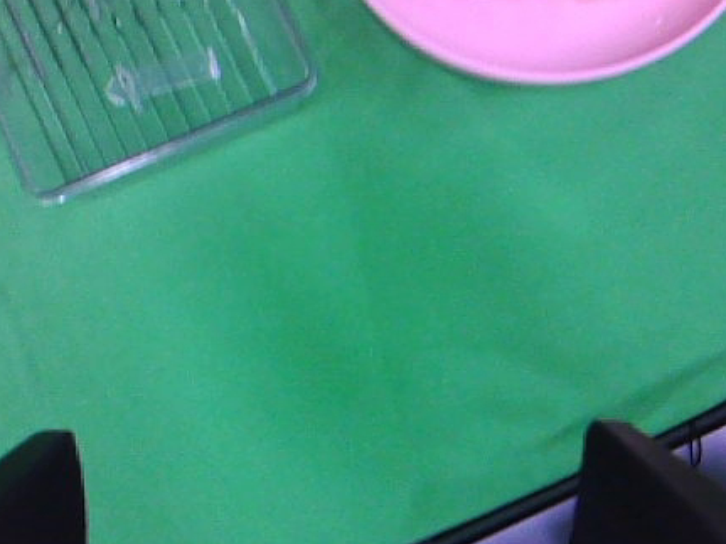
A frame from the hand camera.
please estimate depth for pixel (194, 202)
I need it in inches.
15.5 inches

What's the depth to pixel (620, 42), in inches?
15.6 inches

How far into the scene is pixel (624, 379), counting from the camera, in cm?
39.9 centimetres

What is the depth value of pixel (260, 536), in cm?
38.3 centimetres

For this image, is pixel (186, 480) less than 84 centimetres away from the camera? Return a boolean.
True

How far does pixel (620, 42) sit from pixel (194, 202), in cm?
21.4 centimetres

